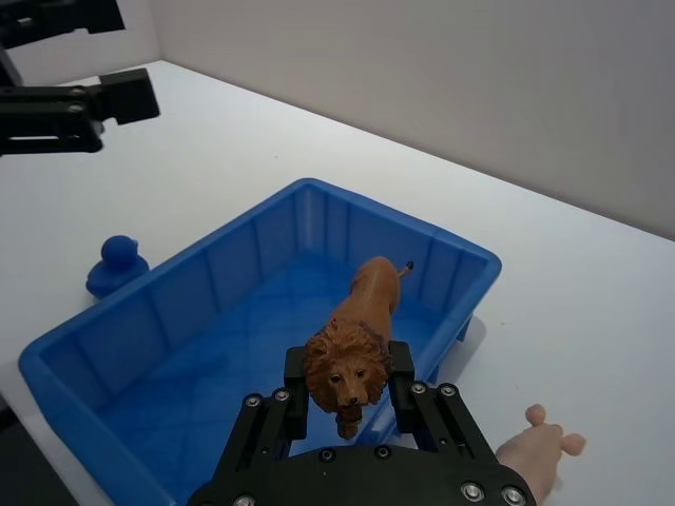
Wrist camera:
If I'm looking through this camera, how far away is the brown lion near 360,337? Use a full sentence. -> Measured from the camera, the brown lion near 360,337 is 15.8 cm away.
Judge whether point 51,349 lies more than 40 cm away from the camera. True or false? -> false
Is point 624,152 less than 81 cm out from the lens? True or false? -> true
